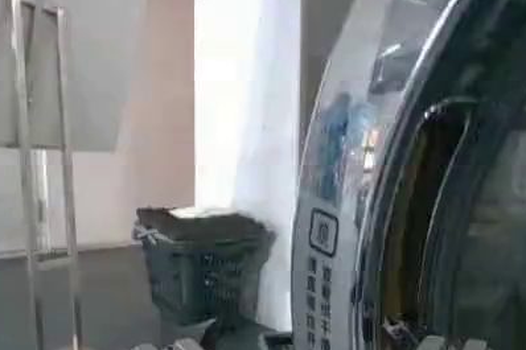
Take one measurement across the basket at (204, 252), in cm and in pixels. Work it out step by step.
Actual size ≈ 41.7 cm
Edges: (147, 266), (259, 274)
Apparent size = √((259 − 147)² + (274 − 266)²) = 112 px
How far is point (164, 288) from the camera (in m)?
1.507
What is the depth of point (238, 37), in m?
1.785
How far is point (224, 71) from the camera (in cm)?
188.4
